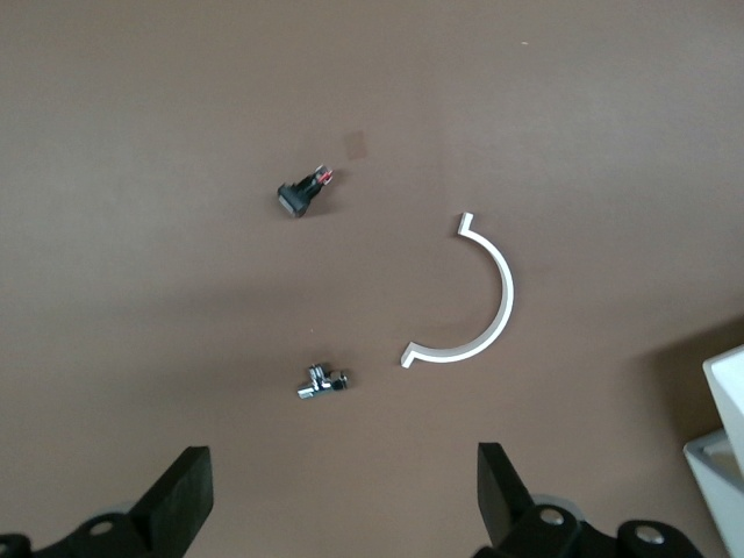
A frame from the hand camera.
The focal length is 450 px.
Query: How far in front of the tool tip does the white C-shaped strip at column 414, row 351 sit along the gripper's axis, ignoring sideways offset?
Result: 14.5 in.
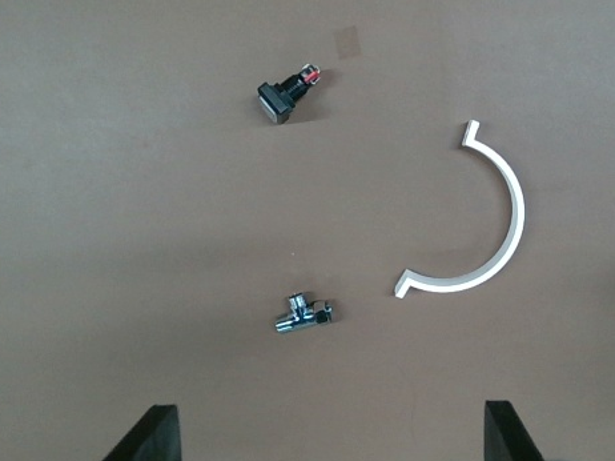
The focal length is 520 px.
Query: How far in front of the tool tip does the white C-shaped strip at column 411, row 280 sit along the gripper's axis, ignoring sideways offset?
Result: 14.5 in.
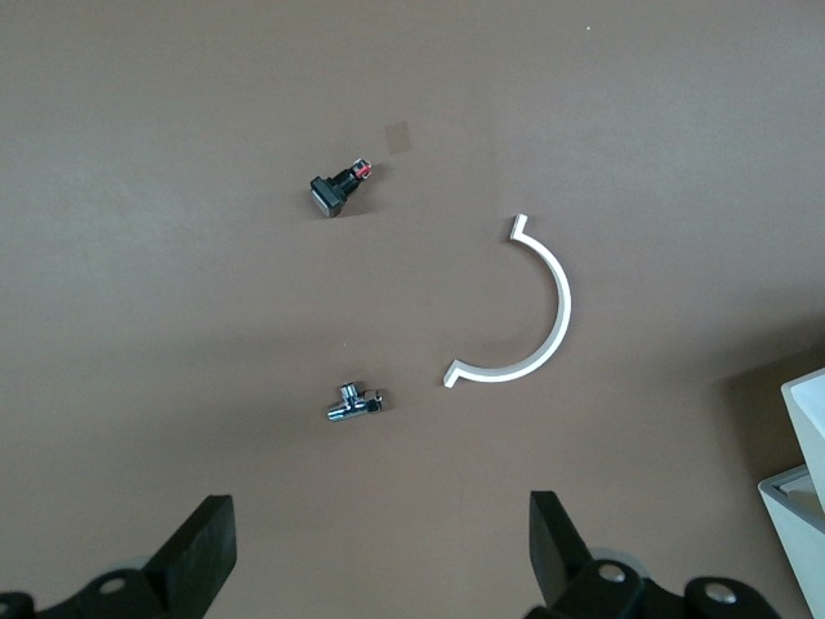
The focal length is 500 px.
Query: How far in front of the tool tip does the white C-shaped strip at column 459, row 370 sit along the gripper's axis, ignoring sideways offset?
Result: 14.4 in.
